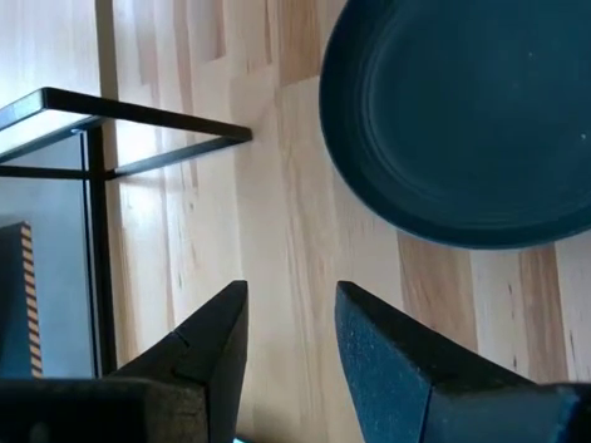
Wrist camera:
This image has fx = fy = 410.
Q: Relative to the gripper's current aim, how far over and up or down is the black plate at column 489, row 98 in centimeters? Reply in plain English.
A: Getting the TCP in line with the black plate takes 13 centimetres to the right and 5 centimetres up.
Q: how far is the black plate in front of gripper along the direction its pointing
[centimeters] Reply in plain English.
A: Along where the gripper points, the separation between its tips and the black plate is 16 centimetres.
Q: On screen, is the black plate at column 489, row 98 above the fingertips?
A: Yes.
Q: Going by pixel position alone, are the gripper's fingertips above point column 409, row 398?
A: Yes.
